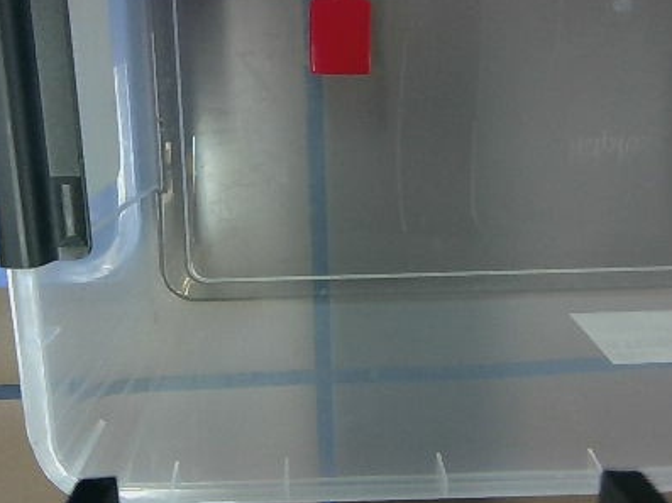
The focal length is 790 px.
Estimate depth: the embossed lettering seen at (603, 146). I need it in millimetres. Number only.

458

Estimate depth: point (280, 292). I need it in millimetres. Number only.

477

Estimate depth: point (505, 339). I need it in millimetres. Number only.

486

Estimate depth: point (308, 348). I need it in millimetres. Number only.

486

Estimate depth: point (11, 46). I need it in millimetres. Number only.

259

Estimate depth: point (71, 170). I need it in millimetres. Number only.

280

